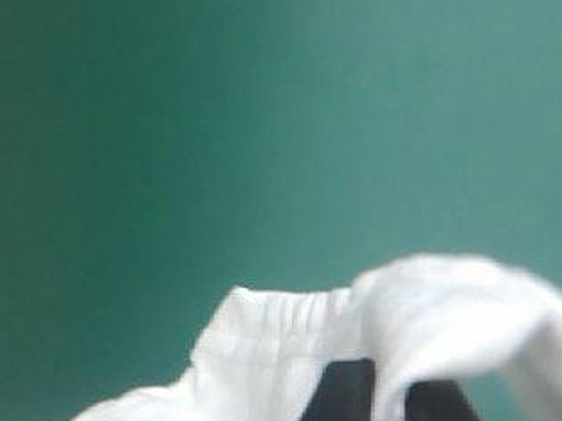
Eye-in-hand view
I need to know if point 63,369 is closer than 390mm to the camera. True or false?
false
How far apart, point to point, are point 501,85 and point 119,112? Reply in plain English.
Around 242mm, point to point.
I want to know how far point 555,85 is from point 103,27. Reply in plain English.
About 299mm apart.
Can you tell how far point 555,85 is from the camera? Reply in plain English.
Roughly 542mm from the viewpoint.
